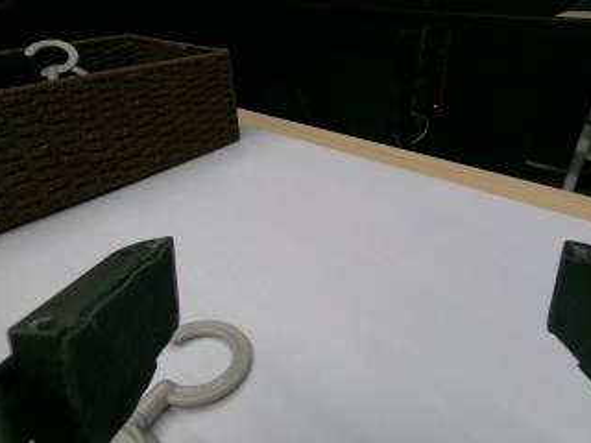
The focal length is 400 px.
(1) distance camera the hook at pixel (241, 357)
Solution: 25.6 cm
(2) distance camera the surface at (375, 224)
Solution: 37.9 cm
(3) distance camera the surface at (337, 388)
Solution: 23.6 cm
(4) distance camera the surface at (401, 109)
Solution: 173.3 cm
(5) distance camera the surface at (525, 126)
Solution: 132.2 cm
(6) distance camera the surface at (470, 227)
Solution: 36.3 cm
